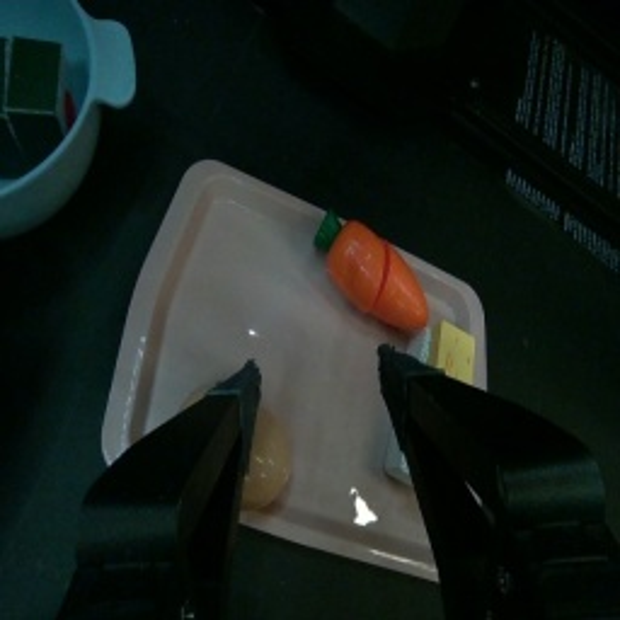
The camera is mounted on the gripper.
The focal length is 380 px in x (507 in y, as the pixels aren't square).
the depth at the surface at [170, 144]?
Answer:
The range from the camera to the surface at [170, 144] is 26.2 cm.
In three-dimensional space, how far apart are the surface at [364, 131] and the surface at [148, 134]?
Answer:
The 3D distance between the surface at [364, 131] and the surface at [148, 134] comes to 16.6 cm.
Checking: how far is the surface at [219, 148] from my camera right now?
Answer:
The depth of the surface at [219, 148] is 27.2 cm.
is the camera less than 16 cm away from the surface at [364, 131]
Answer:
Nope.
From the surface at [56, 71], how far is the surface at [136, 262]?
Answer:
As the crow flies, the surface at [56, 71] to the surface at [136, 262] is 8.6 cm.
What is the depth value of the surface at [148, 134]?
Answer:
The distance from the camera to the surface at [148, 134] is 26.0 cm.
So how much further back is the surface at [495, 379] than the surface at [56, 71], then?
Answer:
The distance from the camera to the surface at [495, 379] exceeds that to the surface at [56, 71] by 8.5 cm.
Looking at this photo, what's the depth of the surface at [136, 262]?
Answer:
Seen from the camera, the surface at [136, 262] lies at a depth of 23.5 cm.
